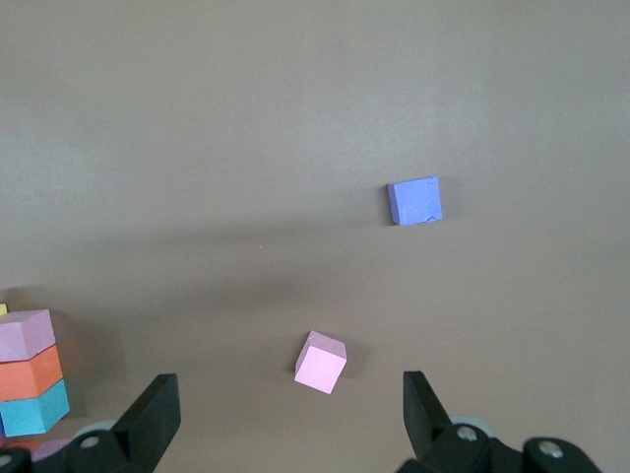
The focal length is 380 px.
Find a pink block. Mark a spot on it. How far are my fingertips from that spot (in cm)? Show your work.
Where the fingertips would meet: at (292, 376), depth ≈ 16.4 cm
Pink block: at (320, 364), depth ≈ 56.2 cm
Forward = object depth − fingertip depth = 56.2 − 16.4 = 39.8 cm
Right of the fingertips ≈ 1.5 cm
Down from the fingertips ≈ 12.6 cm
Total distance = √(forward² + right² + down²) = √(39.8² + 1.5² + 12.6²) = 41.8 cm
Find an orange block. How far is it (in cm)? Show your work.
Position in the image: (30, 378)
Edge pixels: (24, 361), (35, 397)
Apparent span = √((35 − 24)² + (397 − 361)²) = 38 px
Physical span ≈ 5.8 cm
Distance = focal length × physical span ÷ apparent span = 380 × 5.8 ÷ 38 = 58.0 cm
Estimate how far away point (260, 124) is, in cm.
56.9
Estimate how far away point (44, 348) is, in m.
0.60
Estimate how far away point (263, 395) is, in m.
0.64
